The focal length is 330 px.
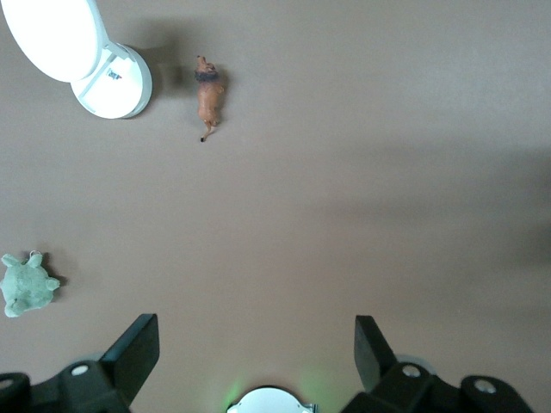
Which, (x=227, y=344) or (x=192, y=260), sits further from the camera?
(x=227, y=344)

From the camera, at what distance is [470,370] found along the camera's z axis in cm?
67.6

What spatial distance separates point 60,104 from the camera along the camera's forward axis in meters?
0.564

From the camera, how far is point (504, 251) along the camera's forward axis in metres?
0.602

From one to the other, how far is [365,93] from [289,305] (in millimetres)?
411

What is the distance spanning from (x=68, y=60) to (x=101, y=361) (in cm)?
37.2

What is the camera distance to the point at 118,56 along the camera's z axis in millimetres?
482

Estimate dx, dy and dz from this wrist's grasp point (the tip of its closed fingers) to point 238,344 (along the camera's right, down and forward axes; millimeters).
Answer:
(-72, 214, 520)

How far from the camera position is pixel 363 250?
2.014 ft

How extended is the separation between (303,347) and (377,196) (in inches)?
13.41

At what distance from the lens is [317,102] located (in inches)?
21.49

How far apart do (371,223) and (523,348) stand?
0.410 metres

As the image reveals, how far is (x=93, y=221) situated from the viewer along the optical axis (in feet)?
2.042

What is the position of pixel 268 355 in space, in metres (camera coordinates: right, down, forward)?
(-0.021, 0.302, 0.689)

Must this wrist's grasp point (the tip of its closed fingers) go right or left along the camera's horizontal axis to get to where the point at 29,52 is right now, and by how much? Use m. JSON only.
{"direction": "left", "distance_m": 0.266}

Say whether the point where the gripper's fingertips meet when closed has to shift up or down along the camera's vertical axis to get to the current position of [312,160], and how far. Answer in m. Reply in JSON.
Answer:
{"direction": "up", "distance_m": 0.147}

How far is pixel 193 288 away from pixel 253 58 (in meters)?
0.433

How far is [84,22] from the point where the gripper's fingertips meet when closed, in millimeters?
365

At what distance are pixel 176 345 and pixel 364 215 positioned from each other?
0.466 m

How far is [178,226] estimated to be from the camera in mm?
617

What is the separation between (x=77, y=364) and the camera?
109 mm

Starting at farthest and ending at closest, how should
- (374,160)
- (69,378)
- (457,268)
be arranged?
(457,268) > (374,160) > (69,378)

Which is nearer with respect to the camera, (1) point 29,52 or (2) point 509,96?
(1) point 29,52

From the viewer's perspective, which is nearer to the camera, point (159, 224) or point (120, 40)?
point (120, 40)

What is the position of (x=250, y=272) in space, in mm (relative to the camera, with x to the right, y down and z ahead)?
(-52, 118, 637)

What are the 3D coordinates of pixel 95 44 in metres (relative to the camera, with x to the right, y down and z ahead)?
(-0.193, -0.176, 0.350)

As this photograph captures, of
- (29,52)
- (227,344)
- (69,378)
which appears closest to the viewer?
(69,378)
